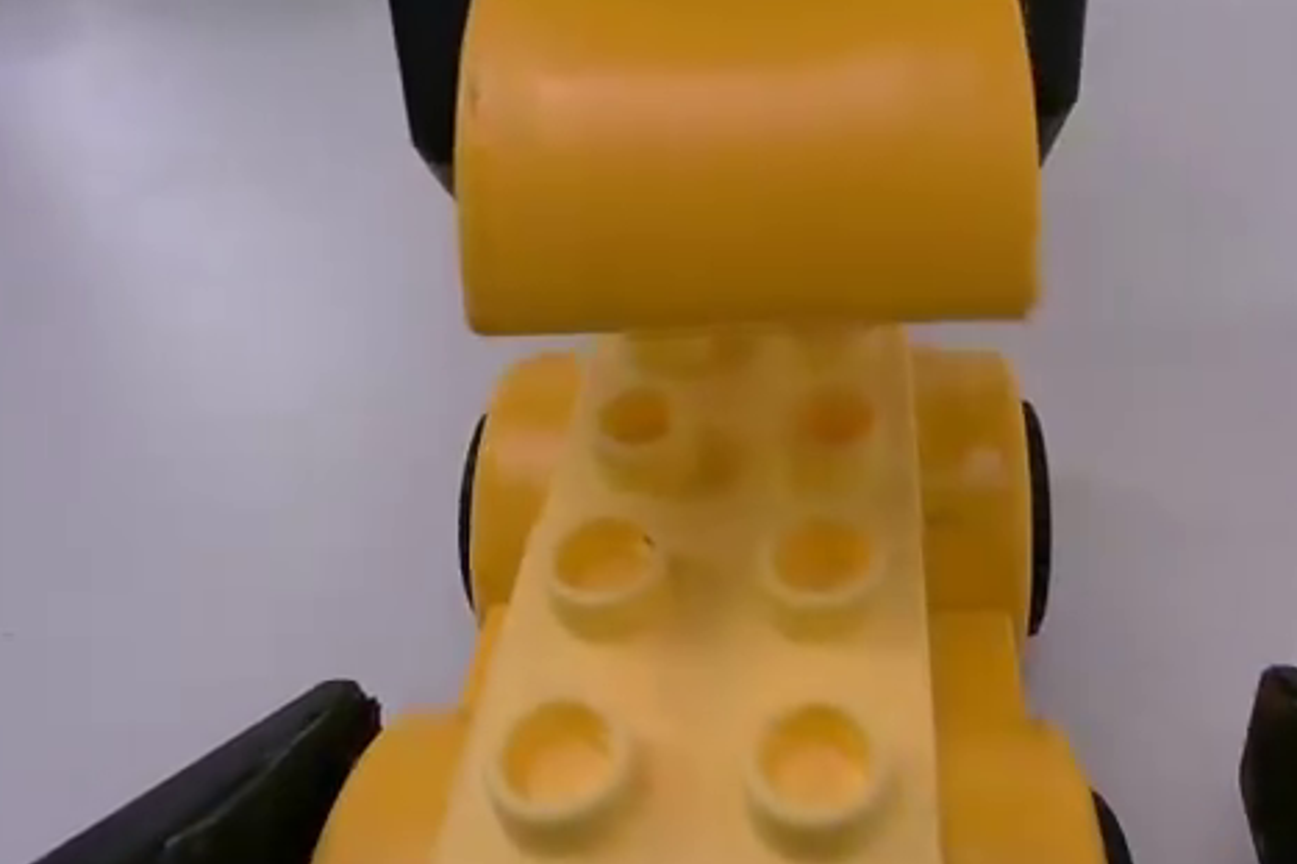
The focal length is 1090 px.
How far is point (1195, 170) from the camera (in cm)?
20.9
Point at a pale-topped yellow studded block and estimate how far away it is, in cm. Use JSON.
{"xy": [695, 790], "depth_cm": 6.4}
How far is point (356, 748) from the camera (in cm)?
9.0
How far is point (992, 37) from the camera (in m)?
0.064
